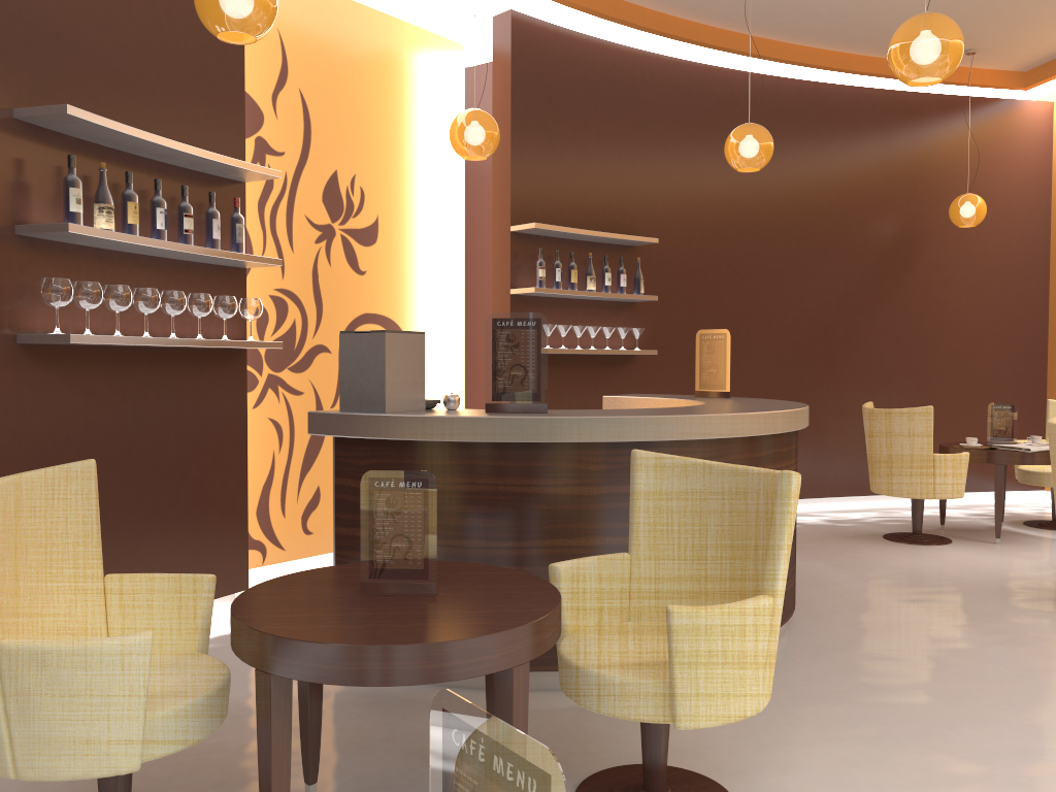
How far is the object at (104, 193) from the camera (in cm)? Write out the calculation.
Opposite edges: (101, 162), (104, 229)
Actual span ~ 28.2 cm
Span in the image = sqrt((104 - 101)**2 + (229 - 162)**2) = 67 px
Focal length ~ 910 px
Depth = focal length * actual span / span in the image = 910 * 28.2 / 67 = 383.0 cm
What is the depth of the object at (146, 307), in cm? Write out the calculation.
Opposite edges: (146, 287), (146, 337)
Actual span ~ 22.2 cm
Span in the image = 337 - 287 = 50 px
Depth = focal length * actual span / span in the image = 910 * 22.2 / 50 = 404.0 cm
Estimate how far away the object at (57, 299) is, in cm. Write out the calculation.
Opposite edges: (57, 277), (57, 334)
Actual span ~ 22.1 cm
Span in the image = 334 - 277 = 57 px
Depth = focal length * actual span / span in the image = 910 * 22.1 / 57 = 352.8 cm
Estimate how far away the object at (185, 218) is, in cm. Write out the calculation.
Opposite edges: (185, 185), (185, 244)
Actual span ~ 27.4 cm
Span in the image = 244 - 185 = 59 px
Depth = focal length * actual span / span in the image = 910 * 27.4 / 59 = 422.6 cm
